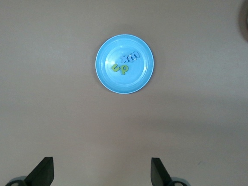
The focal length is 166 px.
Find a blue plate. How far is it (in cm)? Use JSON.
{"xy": [143, 79], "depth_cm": 58.0}
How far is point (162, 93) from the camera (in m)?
0.601
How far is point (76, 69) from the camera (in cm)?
60.3
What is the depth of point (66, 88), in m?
0.618
